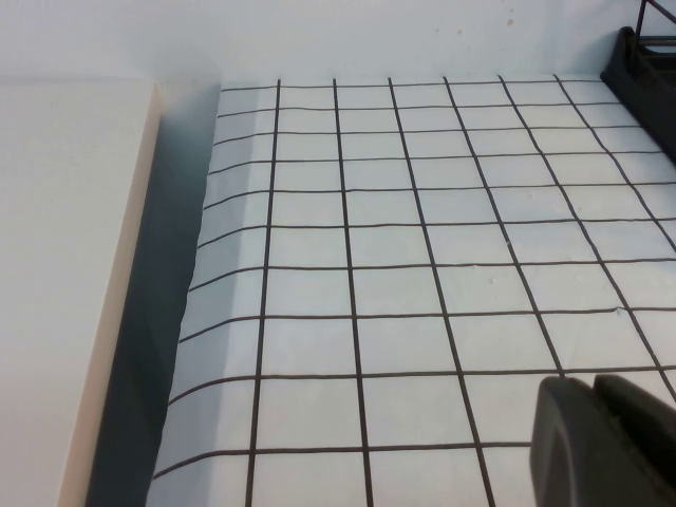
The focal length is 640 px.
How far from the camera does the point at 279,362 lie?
1.087 feet

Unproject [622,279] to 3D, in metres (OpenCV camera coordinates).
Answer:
(0.165, 0.011, 0.378)

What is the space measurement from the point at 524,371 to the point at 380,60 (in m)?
0.36

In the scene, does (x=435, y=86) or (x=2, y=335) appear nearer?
(x=2, y=335)

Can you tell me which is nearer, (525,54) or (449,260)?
(449,260)

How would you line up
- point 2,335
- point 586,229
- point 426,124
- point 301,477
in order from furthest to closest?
point 426,124, point 586,229, point 2,335, point 301,477

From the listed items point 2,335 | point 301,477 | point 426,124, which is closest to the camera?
point 301,477

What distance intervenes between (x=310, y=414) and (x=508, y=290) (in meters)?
0.14

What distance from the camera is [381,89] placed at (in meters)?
0.58

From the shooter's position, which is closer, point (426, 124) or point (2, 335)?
point (2, 335)

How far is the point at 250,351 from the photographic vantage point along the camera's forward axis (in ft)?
1.11

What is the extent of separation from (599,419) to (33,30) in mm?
593

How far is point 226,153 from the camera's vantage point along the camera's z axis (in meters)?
0.50

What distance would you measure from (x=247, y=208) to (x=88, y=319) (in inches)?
5.38

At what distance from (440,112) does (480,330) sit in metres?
0.26

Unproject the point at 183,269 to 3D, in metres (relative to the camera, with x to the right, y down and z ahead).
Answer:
(-0.145, 0.009, 0.595)

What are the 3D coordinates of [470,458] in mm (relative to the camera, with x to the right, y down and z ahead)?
(57, 87, 283)

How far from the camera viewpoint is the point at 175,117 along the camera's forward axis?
605 mm

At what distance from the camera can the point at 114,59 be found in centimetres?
57.2

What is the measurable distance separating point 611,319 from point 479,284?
73 mm

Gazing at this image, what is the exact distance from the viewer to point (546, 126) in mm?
530

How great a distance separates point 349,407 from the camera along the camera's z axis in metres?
0.31

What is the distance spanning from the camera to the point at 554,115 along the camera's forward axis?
545 millimetres
